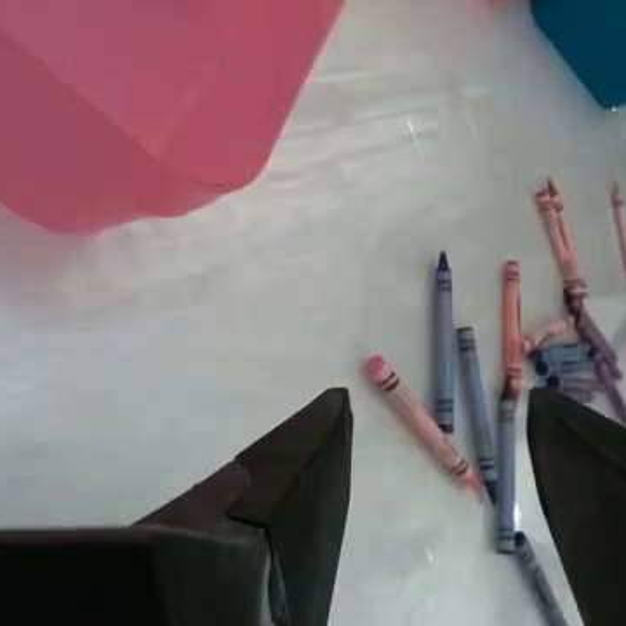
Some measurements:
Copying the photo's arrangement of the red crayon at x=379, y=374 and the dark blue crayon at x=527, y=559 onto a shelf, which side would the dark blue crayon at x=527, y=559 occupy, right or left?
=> right
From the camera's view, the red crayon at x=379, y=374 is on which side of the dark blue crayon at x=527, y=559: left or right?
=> left
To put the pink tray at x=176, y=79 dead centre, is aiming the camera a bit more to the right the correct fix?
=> no
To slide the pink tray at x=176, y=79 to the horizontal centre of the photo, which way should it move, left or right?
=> right
